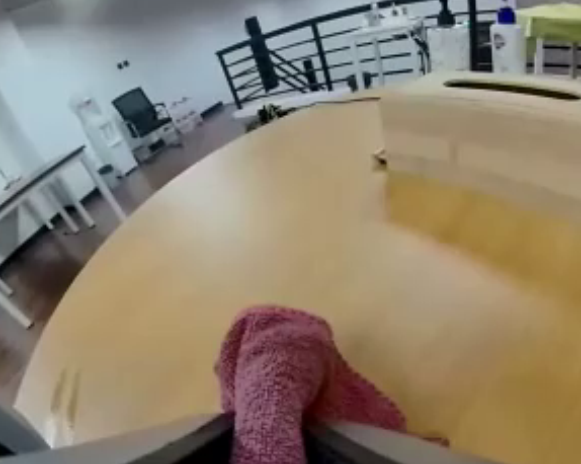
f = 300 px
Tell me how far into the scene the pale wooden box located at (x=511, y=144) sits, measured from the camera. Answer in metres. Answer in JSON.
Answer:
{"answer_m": 0.219}
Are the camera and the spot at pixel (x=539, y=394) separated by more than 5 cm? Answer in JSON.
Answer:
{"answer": true}
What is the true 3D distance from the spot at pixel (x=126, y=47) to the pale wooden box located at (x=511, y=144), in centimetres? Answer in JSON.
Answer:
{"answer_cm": 486.4}
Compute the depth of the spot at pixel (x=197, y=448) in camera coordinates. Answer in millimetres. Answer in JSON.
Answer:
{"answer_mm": 68}
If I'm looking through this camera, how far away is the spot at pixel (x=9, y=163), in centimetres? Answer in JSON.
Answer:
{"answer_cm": 262.2}
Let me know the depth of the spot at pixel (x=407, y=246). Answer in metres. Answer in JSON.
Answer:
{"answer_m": 0.239}
